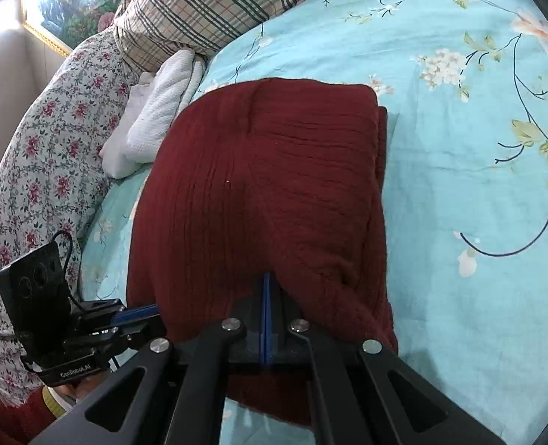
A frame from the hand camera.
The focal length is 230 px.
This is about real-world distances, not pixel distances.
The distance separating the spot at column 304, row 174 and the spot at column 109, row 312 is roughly 21.0 centimeters.
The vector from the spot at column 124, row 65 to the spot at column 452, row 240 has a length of 89.2 centimeters.
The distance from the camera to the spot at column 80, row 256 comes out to 46.0 centimeters.
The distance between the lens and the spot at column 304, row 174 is 11.6 centimeters.
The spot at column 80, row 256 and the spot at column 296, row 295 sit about 65.5 centimeters from each other.
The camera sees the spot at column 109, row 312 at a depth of 16.5 centimeters.
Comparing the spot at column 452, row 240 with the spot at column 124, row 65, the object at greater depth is the spot at column 124, row 65.
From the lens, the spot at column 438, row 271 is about 10.2 centimeters away.
